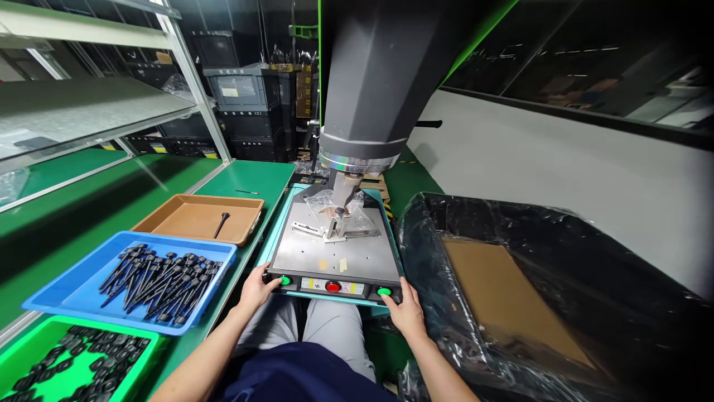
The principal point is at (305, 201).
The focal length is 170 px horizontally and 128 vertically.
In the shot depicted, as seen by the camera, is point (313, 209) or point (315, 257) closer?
point (315, 257)

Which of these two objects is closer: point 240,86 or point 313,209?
point 313,209

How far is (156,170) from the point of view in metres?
1.131

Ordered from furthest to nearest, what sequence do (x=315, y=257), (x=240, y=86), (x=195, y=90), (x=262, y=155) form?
(x=262, y=155) → (x=240, y=86) → (x=195, y=90) → (x=315, y=257)

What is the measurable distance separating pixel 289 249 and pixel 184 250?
335mm

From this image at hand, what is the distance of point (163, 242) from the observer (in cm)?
57.4

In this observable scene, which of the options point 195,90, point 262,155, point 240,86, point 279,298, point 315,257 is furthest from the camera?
point 262,155

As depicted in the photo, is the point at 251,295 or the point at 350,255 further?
the point at 350,255

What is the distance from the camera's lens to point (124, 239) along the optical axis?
0.540 m

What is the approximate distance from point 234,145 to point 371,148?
4.993ft

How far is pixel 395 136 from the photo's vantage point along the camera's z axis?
24.4cm

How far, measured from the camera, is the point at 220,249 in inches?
21.89

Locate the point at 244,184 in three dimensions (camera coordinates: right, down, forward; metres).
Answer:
(-0.313, -0.117, 0.901)

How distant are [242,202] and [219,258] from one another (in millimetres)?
263

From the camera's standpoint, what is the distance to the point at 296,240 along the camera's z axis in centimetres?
59.9

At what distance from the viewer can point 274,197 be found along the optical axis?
768mm

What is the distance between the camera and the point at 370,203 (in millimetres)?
752

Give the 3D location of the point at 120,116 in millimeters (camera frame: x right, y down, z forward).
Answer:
(-599, -363, 565)

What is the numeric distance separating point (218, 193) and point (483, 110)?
2466 mm

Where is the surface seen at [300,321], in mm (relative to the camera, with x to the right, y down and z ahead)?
(-14, 594, 650)

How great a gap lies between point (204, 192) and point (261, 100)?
947mm

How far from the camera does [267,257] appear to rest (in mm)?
629

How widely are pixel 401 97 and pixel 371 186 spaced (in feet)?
5.359
